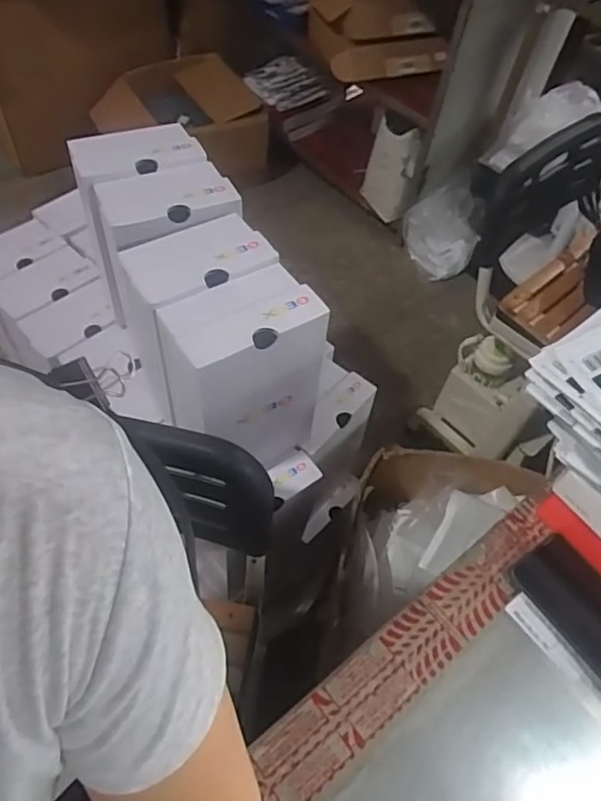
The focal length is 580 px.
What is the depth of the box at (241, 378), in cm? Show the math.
Endpoints: (268, 266), (267, 468)
True size ≈ 25.8 cm
Size in pixels = √((268 - 267)² + (468 - 266)²) = 202 px
Depth = focal length × true size / size in pixels = 580 × 25.8 / 202 = 74.1 cm
